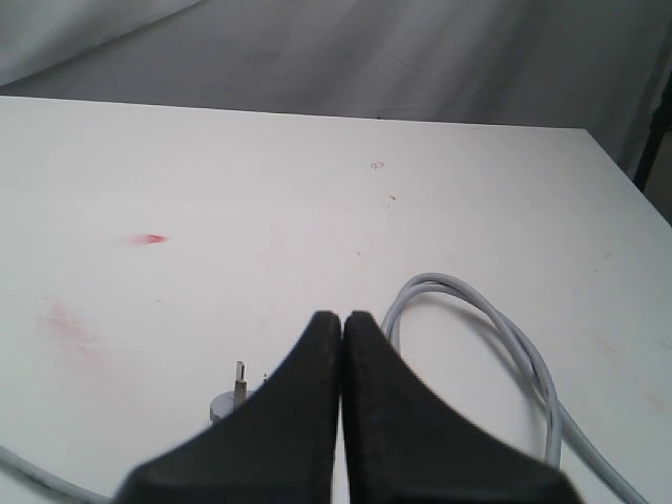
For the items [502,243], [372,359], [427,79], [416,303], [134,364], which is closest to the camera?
[372,359]

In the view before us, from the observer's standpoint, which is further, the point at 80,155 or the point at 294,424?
the point at 80,155

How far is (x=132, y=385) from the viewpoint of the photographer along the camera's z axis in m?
0.32

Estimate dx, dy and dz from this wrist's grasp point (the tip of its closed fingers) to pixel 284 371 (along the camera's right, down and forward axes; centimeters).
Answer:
(-1.0, -1.0, -3.3)

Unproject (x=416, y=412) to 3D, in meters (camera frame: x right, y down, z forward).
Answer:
(0.012, 0.026, 0.074)

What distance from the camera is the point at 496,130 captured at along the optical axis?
66.0 centimetres

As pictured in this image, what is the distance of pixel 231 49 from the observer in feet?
2.96

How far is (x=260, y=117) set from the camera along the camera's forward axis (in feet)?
2.15

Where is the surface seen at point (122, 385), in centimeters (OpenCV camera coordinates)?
(-12.9, 9.5, 31.6)

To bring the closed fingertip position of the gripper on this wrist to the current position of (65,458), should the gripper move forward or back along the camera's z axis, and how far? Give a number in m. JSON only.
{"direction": "forward", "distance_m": 0.156}

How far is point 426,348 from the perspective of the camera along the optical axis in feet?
1.16

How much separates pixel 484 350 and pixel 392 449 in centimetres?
31.3

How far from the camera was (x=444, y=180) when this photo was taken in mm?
547

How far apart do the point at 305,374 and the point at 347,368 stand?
0.01 metres

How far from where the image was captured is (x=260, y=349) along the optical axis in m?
0.35

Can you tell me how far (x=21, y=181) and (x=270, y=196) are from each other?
0.774 ft

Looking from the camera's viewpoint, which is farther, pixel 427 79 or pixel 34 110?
pixel 427 79

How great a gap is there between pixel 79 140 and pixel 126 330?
1.015 feet

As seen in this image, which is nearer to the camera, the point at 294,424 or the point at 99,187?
the point at 294,424

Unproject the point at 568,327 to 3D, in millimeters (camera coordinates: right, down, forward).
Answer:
(170, 72, 380)

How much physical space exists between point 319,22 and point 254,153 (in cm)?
41.7

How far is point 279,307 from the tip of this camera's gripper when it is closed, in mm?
263

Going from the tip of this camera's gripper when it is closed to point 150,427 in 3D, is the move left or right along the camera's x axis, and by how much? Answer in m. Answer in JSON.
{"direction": "left", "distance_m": 0.106}

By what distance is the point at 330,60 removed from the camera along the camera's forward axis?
918 mm

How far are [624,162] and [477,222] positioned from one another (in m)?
0.74

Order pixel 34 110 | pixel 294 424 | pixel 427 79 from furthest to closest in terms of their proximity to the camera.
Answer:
1. pixel 427 79
2. pixel 34 110
3. pixel 294 424

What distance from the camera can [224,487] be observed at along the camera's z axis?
5.1cm
